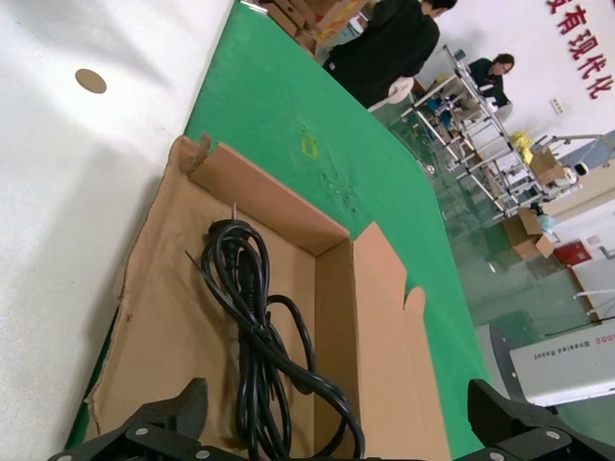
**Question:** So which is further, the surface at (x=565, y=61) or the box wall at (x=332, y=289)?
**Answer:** The surface at (x=565, y=61)

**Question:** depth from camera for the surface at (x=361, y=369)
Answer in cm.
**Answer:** 32.7 cm

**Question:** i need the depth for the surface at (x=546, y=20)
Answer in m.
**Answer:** 4.407 m

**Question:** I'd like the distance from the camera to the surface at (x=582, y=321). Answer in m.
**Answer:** 5.203 m

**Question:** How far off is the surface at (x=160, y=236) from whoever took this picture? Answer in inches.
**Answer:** 11.8 in

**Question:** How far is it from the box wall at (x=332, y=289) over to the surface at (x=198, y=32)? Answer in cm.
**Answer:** 39.3 cm

